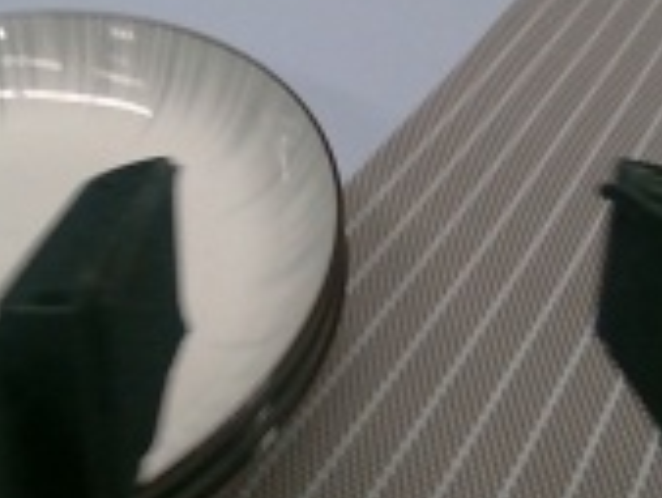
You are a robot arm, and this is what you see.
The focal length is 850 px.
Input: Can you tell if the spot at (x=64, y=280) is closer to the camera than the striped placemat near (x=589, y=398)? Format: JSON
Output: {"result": true}
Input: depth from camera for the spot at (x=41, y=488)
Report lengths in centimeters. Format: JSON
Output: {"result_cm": 7.7}
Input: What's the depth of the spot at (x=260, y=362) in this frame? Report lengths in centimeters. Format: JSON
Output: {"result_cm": 19.5}
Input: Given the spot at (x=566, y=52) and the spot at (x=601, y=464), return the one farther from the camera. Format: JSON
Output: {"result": "spot at (x=566, y=52)"}
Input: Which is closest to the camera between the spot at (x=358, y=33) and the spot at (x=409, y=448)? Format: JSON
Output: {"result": "spot at (x=409, y=448)"}
